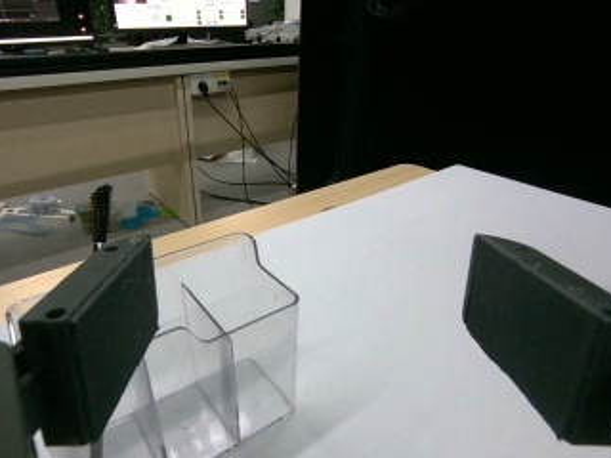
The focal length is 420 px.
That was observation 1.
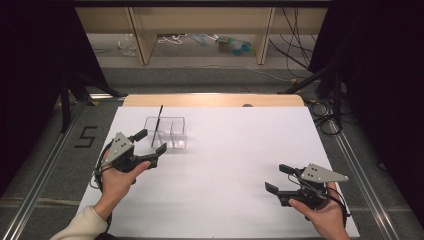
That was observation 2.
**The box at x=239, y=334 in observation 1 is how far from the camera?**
around 0.20 m

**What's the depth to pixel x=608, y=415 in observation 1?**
around 0.07 m

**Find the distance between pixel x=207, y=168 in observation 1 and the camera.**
around 2.50 m

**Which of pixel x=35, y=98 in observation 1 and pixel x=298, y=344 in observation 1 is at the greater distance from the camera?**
pixel x=35, y=98 in observation 1

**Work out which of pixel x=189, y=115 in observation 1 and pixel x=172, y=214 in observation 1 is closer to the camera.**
pixel x=189, y=115 in observation 1

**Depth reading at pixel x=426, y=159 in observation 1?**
around 1.33 m

